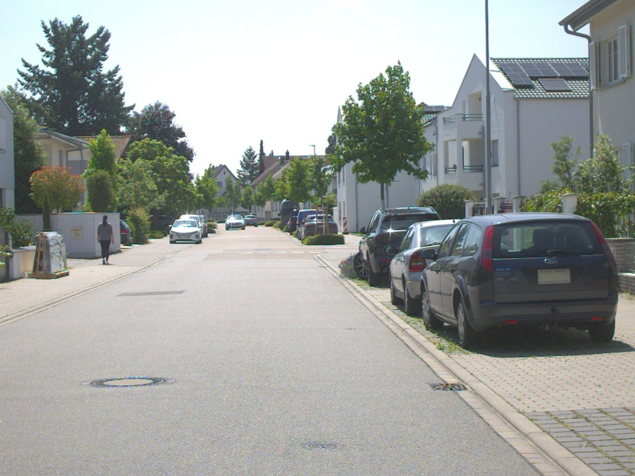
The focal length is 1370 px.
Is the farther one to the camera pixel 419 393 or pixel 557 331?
pixel 557 331

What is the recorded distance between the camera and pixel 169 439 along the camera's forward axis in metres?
9.79

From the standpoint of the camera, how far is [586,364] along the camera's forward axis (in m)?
14.3

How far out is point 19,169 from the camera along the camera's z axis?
2280 inches

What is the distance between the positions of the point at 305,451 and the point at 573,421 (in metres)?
2.42

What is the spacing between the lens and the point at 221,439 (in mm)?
9743

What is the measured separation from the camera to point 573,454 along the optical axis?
29.9 ft

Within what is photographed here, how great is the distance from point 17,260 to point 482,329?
2182 centimetres

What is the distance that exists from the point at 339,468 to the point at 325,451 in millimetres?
706

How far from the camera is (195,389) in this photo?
497 inches

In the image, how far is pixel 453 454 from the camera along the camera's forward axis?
9.35 meters

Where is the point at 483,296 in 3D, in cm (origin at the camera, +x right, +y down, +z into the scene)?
(178, 62, 1475)

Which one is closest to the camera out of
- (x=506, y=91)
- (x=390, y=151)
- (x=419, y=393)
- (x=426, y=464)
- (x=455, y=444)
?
(x=426, y=464)

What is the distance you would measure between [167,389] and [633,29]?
2497 cm

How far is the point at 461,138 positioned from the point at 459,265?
61.1m

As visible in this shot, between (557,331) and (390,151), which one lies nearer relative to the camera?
(557,331)

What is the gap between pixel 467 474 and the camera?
8446 mm

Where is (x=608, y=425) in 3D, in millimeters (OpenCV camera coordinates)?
(2173, 1387, 10245)

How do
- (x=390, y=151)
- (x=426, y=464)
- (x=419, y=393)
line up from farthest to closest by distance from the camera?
(x=390, y=151), (x=419, y=393), (x=426, y=464)

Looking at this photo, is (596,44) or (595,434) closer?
(595,434)

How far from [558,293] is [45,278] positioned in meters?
23.5

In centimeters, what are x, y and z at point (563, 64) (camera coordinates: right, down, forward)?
(1394, -974, 7756)

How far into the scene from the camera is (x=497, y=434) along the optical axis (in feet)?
33.3
